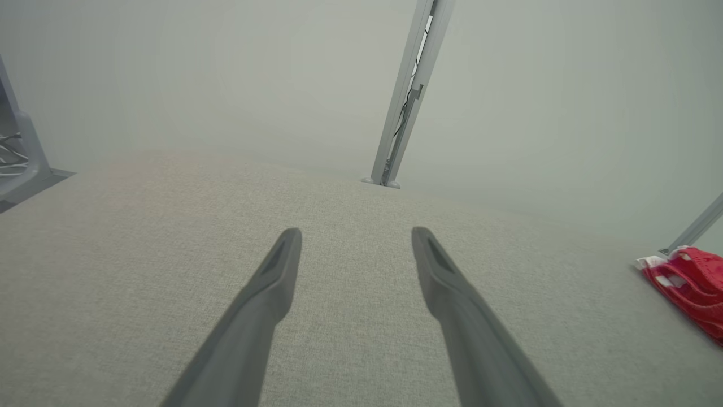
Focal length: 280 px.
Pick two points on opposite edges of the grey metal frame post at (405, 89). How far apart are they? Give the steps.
True size: about 6.8 cm
Edges: (395, 86), (423, 95)
Size in the image = sqrt((423 - 395)^2 + (95 - 86)^2) = 29 px
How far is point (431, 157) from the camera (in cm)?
73.0
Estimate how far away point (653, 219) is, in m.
0.78
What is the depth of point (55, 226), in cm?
25.4
